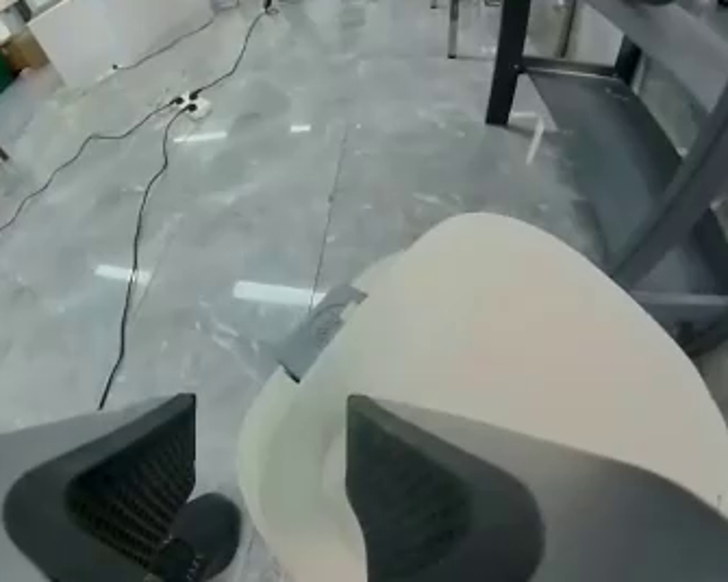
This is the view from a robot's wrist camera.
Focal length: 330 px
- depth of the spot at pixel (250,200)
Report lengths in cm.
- 78.1 centimetres
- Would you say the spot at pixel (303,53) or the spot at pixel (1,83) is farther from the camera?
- the spot at pixel (1,83)
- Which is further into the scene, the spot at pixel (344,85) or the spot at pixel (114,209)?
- the spot at pixel (344,85)
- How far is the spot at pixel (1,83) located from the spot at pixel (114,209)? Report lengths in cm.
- 437.5 centimetres
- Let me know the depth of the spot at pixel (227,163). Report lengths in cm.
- 85.8 centimetres
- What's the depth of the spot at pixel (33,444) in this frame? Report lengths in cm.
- 5.3 centimetres
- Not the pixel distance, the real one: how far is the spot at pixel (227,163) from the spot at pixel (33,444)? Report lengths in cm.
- 95.8 centimetres
